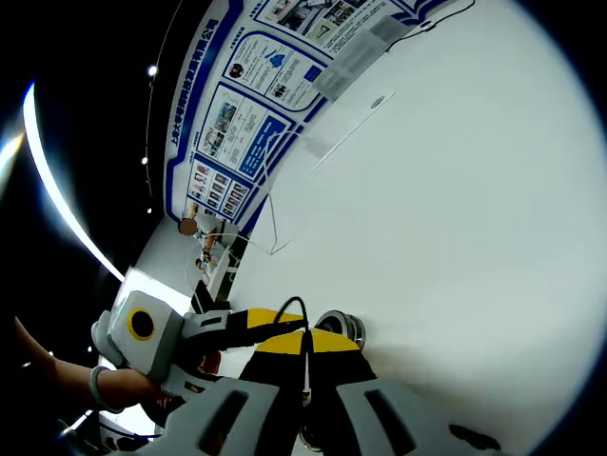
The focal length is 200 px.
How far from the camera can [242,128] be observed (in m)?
2.17

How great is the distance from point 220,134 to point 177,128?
0.76 meters

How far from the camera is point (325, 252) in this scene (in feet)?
0.76

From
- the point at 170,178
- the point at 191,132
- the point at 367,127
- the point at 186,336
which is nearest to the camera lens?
the point at 186,336

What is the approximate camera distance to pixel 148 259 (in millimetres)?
3455

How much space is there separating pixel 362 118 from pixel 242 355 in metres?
0.51

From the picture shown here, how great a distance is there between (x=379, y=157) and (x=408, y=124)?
62mm

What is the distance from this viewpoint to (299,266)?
279mm

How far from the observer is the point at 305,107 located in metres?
1.89

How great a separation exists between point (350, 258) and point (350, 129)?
31.2 cm

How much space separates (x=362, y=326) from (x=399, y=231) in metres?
0.08

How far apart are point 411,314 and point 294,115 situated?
7.543 feet

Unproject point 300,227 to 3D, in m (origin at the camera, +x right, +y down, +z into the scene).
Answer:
(-0.006, -0.002, 0.357)

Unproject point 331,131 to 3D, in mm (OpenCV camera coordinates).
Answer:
(79, -277, 528)

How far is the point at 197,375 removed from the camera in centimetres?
11.2

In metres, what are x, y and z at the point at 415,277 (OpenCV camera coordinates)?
(0.073, 0.032, 0.114)

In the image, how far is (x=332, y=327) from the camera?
12.8 cm

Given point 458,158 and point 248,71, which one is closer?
point 458,158

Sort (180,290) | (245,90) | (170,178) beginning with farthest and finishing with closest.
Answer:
(180,290), (170,178), (245,90)

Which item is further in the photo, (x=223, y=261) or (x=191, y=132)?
(x=191, y=132)

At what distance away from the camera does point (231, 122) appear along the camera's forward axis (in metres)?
2.11

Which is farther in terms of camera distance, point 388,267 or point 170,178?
point 170,178

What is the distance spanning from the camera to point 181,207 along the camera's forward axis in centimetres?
363.2
